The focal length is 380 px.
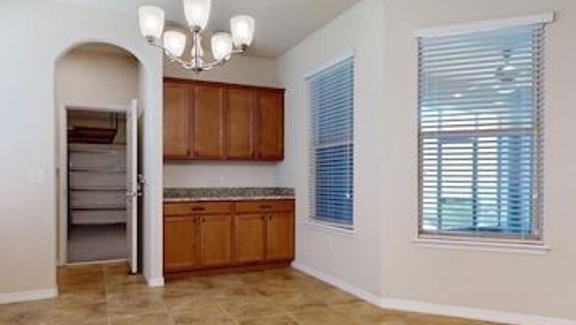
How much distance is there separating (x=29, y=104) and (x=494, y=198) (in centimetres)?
402

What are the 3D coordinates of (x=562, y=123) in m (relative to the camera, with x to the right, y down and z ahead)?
(2.00, -0.27, 2.98)

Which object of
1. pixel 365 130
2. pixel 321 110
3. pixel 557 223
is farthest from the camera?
pixel 321 110

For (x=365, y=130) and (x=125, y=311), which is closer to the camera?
(x=125, y=311)

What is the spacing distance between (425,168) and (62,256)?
4.38 meters

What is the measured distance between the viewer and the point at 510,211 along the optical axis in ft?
10.1

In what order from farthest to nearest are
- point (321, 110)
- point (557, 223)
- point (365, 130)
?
point (321, 110), point (365, 130), point (557, 223)

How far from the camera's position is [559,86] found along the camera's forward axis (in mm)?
2998

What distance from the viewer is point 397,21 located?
132 inches

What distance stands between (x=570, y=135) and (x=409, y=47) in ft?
4.41

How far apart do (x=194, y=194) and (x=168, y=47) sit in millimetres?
2266

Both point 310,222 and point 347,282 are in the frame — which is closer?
point 347,282

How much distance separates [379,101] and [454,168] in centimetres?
83

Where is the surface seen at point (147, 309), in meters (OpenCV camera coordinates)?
(-1.20, 1.25, 3.04)

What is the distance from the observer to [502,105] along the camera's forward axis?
3.13m

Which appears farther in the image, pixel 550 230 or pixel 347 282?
pixel 347 282

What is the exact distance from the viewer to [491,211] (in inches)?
123

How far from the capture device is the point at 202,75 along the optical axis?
4.69 metres

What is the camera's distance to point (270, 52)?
496 cm

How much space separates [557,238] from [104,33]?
13.8 feet

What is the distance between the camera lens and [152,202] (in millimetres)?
3764

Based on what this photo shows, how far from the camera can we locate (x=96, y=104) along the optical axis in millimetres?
4601

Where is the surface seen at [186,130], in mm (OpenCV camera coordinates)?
(-1210, -368, 4325)
